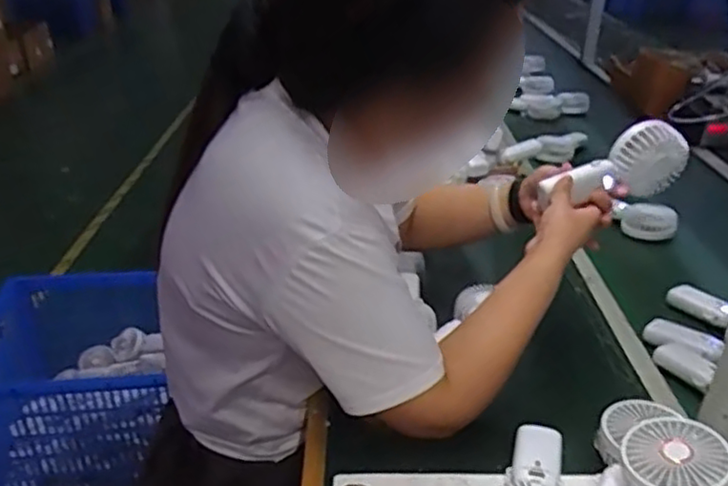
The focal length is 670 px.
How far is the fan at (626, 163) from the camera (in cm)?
81.9
